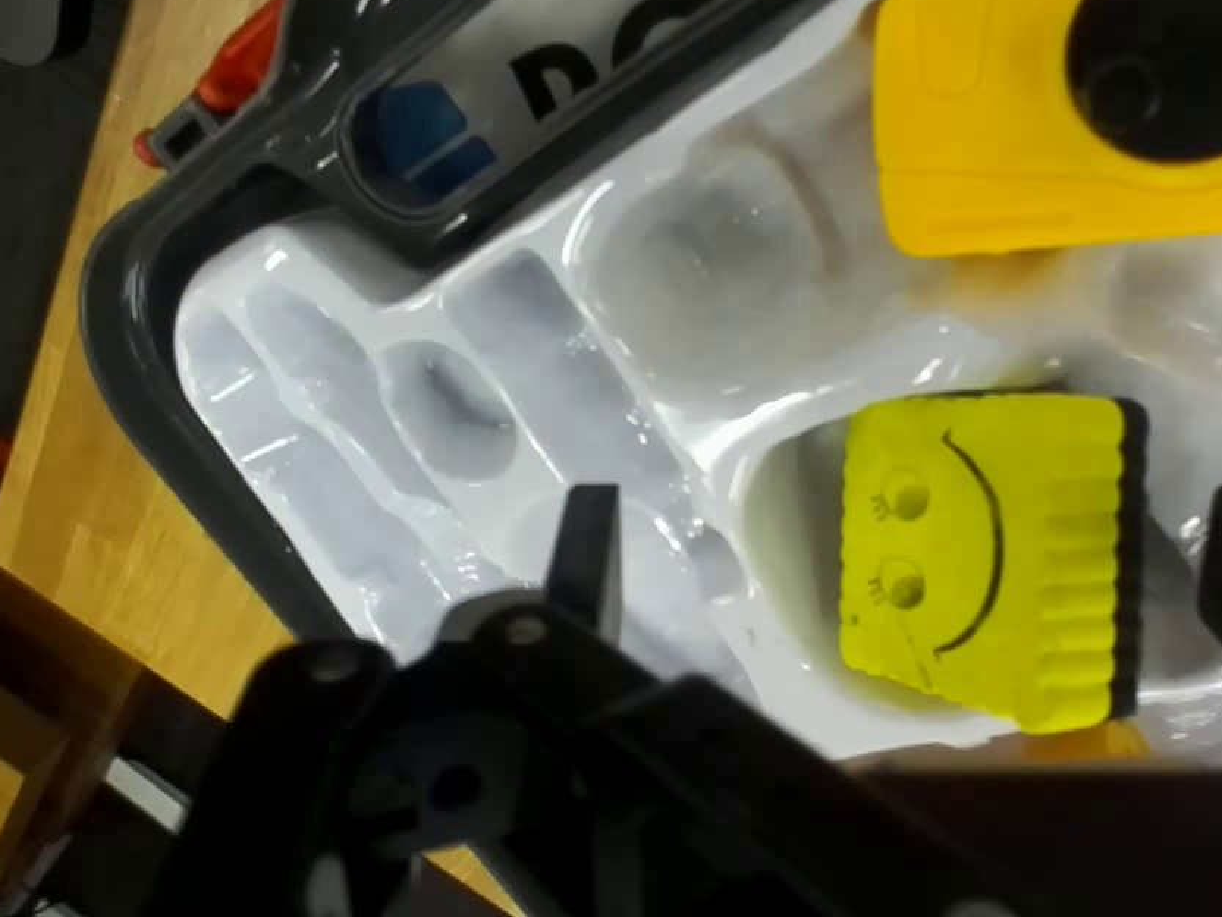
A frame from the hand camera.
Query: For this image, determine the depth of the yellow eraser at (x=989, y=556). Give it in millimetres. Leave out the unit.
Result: 160
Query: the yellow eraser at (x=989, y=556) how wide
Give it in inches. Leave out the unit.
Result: 2
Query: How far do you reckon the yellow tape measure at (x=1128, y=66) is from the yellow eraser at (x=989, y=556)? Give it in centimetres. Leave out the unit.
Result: 7
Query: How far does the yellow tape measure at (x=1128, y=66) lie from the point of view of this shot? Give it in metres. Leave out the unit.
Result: 0.13
